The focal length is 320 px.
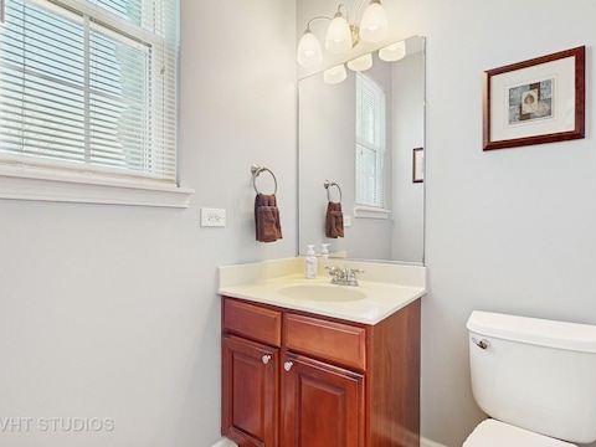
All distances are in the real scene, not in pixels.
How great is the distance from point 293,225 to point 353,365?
1.07m

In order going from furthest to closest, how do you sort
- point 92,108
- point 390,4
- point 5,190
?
point 390,4, point 92,108, point 5,190

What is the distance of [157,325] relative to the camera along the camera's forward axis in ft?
4.75

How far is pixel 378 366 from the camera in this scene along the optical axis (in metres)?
1.14

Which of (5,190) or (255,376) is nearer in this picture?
(5,190)

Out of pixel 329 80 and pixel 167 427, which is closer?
pixel 167 427

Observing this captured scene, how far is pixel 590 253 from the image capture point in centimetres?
111

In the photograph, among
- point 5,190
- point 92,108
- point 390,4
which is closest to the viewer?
point 5,190

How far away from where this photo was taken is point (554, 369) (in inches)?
39.2

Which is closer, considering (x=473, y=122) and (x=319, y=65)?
(x=473, y=122)

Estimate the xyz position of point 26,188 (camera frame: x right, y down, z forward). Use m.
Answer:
(-0.86, -0.11, 1.14)

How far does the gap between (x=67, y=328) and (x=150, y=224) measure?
461 millimetres

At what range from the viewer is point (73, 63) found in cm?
127

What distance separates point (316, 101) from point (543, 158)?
4.23 ft

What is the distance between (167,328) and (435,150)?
1491mm

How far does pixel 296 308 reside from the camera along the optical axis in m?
1.31

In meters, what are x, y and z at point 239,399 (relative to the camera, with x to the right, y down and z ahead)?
(-0.27, 0.84, 1.57)

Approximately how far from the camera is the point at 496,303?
131cm

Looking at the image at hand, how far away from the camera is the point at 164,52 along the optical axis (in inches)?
59.1

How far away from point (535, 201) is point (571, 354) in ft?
1.95

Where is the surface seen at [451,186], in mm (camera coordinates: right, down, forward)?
(742, -176, 1445)

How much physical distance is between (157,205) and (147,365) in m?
0.68

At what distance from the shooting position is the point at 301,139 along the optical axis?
6.69 ft
